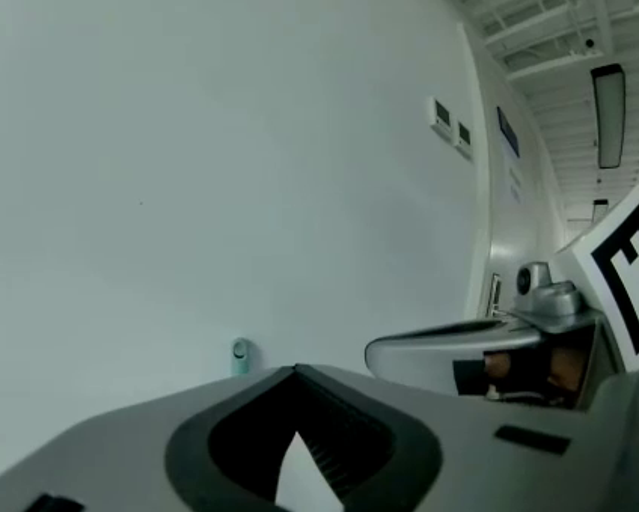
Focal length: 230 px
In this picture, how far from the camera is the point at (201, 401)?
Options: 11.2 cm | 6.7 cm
6.7 cm
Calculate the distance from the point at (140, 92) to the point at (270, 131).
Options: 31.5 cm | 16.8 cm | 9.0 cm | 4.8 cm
16.8 cm
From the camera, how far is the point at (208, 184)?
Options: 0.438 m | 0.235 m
0.235 m
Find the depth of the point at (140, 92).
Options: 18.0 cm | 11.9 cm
18.0 cm
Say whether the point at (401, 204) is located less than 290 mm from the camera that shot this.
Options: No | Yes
No
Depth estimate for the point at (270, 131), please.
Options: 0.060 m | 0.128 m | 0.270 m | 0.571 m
0.270 m
